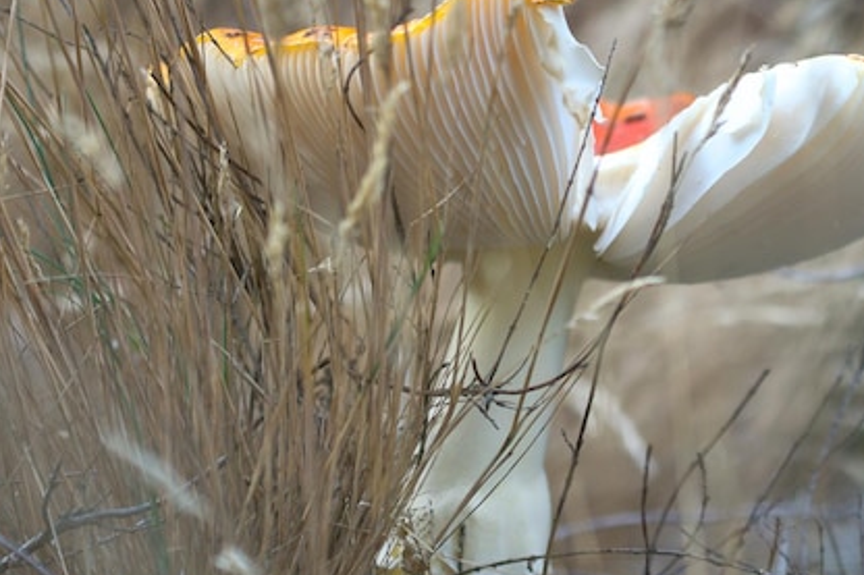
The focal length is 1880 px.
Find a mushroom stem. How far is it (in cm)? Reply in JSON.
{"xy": [491, 451], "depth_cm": 36.5}
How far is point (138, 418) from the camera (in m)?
0.326
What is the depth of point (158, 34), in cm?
34.1
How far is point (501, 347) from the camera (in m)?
0.369
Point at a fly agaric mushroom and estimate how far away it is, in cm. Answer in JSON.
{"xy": [565, 225], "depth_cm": 35.9}
